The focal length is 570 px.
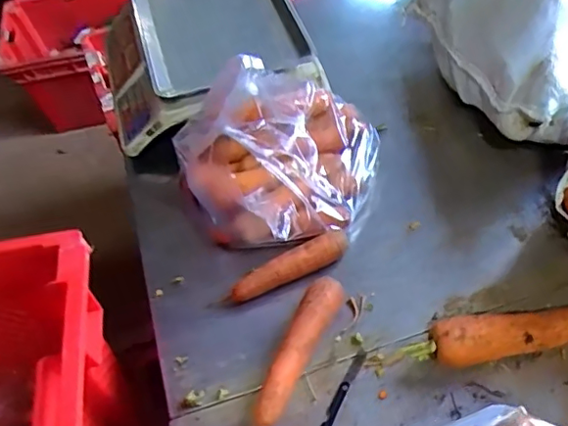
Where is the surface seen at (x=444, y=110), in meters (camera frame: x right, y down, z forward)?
(0.265, -0.166, 0.932)

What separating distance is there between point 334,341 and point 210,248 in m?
0.238

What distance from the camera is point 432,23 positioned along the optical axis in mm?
942

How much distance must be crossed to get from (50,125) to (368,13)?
1.357 meters

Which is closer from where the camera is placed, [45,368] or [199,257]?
[45,368]

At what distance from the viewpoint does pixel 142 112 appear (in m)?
0.908

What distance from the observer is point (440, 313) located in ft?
2.213

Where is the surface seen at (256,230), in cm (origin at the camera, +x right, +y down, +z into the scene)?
(-3.3, 2.4, 71.9)

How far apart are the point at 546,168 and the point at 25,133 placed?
1871 mm

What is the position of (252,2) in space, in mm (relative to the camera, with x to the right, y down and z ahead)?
(-51, -372, 1088)

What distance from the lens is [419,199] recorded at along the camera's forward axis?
0.796 metres

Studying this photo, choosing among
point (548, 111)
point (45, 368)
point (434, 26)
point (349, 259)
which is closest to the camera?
point (45, 368)

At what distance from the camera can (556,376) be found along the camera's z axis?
0.601 meters

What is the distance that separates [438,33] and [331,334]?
0.525 m

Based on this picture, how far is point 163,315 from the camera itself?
739 millimetres

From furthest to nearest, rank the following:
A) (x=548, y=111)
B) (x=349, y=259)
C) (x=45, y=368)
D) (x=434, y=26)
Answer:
(x=434, y=26)
(x=349, y=259)
(x=548, y=111)
(x=45, y=368)

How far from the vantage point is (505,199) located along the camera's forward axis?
778mm

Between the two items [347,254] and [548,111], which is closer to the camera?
[548,111]

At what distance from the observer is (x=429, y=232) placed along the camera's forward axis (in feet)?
2.495

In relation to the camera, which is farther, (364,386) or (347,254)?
(347,254)

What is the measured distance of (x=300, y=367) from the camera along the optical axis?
625 mm

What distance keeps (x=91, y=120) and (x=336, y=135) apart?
1.534 m

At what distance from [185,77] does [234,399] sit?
0.783 metres
